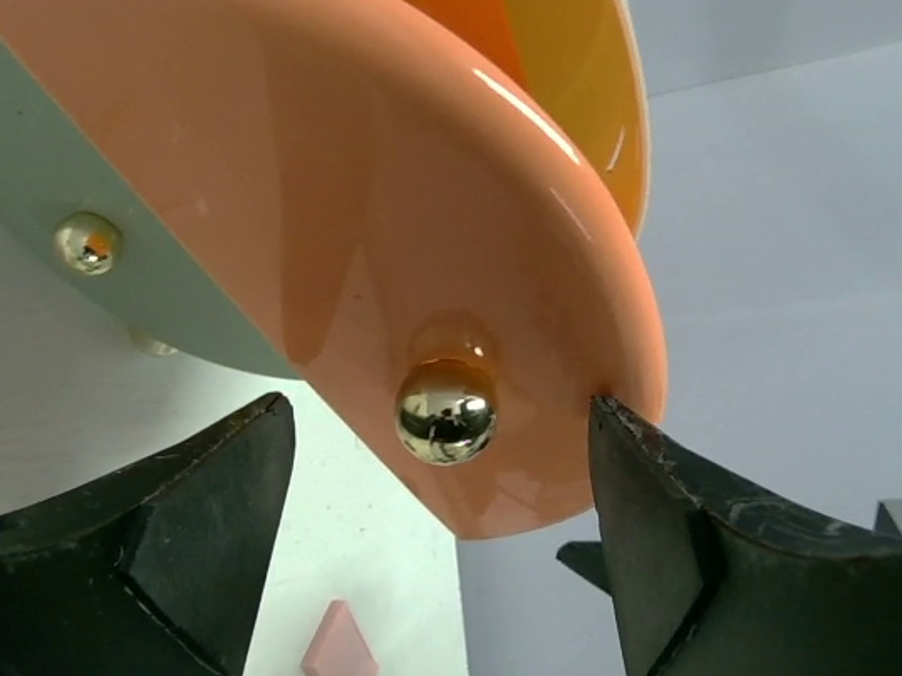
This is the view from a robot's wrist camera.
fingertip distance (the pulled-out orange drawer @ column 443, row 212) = 5.2cm
